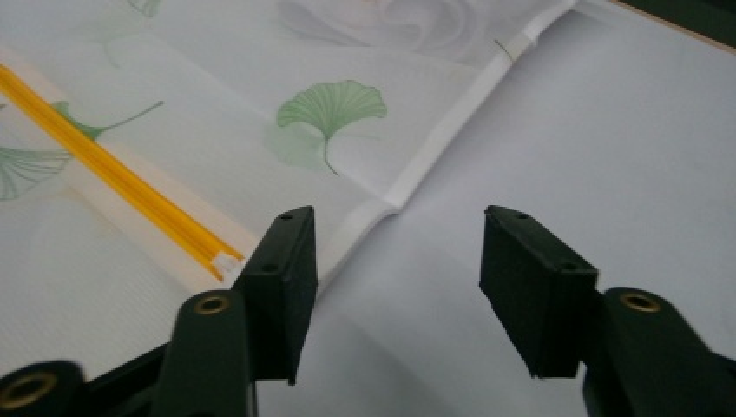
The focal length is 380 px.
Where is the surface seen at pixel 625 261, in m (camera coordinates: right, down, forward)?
(0.125, 0.026, 0.181)

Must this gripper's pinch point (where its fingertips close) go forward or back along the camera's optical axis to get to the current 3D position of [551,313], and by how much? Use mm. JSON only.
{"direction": "back", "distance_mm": 41}

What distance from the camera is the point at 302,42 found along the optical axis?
0.237 meters

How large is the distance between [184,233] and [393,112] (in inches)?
4.49

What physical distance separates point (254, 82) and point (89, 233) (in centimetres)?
11.3

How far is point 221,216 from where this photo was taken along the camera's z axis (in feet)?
0.527

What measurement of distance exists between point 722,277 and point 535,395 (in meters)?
0.123

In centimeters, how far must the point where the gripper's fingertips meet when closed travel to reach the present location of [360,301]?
5.2

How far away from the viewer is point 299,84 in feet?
0.690

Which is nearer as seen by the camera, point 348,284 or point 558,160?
point 348,284

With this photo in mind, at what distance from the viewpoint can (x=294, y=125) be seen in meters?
0.196

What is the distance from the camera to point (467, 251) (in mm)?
173

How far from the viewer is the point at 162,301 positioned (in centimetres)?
14.1

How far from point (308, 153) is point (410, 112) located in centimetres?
5.7

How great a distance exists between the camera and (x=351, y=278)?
0.517ft

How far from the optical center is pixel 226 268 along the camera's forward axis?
140mm

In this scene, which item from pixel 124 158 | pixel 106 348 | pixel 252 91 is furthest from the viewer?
pixel 252 91

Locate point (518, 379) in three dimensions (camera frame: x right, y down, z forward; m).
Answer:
(0.058, 0.066, 0.143)

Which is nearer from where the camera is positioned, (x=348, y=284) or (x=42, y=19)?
(x=348, y=284)

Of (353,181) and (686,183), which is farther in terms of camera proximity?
(686,183)

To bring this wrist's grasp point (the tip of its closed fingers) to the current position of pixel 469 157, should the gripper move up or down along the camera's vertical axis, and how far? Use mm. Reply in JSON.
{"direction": "up", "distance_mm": 34}

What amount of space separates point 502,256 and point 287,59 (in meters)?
0.187

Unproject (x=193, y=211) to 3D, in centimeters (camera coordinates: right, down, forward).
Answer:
(-7.4, 0.1, 16.1)

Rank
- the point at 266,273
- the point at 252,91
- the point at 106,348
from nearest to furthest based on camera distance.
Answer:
the point at 266,273 < the point at 106,348 < the point at 252,91

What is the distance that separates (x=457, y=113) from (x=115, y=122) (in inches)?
6.77

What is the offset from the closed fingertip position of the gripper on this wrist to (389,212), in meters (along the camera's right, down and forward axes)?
(0.001, -0.004, 0.055)

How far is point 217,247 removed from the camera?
0.148 metres
